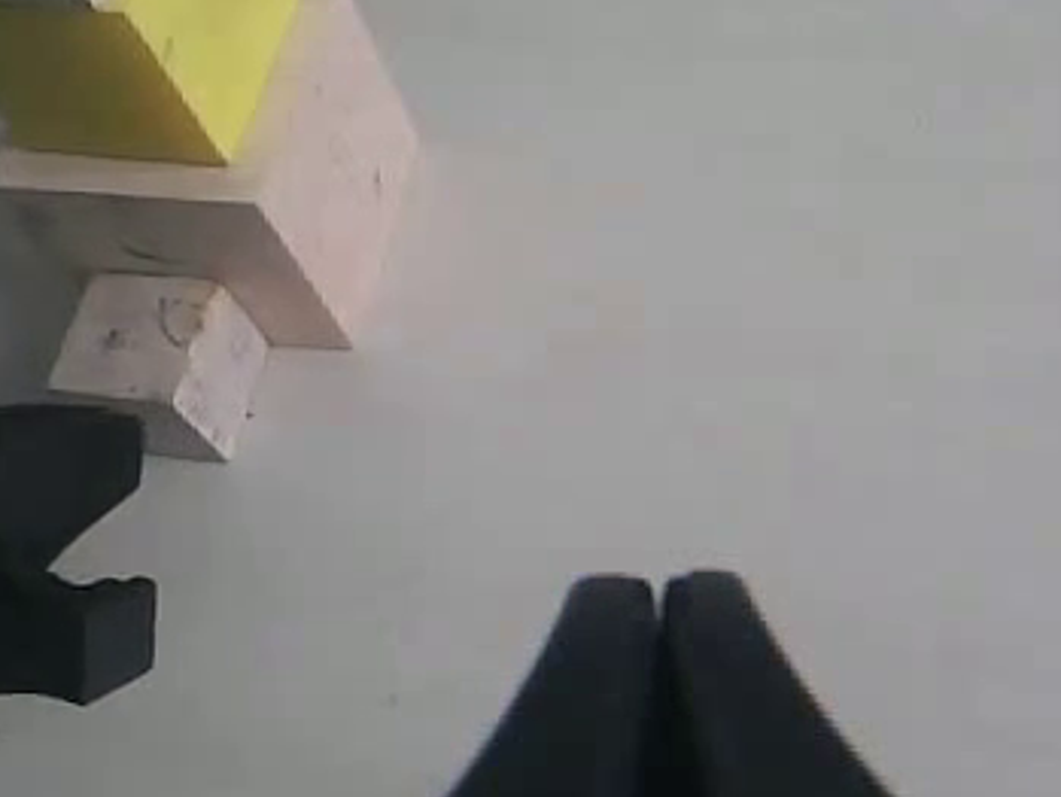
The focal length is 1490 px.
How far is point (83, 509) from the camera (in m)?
0.35
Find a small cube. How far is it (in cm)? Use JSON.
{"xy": [168, 351], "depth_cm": 41.6}
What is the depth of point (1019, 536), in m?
0.38
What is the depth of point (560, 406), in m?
0.43
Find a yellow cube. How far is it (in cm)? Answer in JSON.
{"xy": [147, 77], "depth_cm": 36.0}
